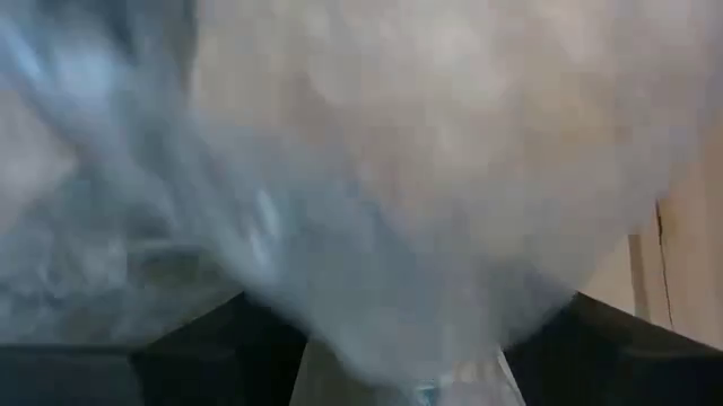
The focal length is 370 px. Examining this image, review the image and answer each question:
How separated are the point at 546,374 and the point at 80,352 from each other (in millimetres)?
79

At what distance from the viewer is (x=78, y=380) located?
0.114 feet

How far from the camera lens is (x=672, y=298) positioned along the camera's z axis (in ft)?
0.610

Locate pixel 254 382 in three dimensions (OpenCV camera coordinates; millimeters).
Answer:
(-18, 31, 62)

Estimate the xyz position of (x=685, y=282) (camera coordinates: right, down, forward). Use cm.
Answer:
(16.7, 4.0, 18.7)

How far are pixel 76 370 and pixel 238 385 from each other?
0.085 feet

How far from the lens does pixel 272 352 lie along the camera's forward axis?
70 millimetres

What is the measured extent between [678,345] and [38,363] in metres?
0.084

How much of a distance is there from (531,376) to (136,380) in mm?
77

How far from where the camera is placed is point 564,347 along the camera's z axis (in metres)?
0.069

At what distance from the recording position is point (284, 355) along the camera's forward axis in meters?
0.076

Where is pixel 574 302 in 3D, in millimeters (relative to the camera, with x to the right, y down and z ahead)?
(43, 20, 73)

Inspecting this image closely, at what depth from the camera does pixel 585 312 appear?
68 mm

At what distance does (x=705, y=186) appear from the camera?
0.638 ft

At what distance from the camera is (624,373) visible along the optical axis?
56 mm

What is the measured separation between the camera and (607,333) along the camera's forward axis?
0.061 metres
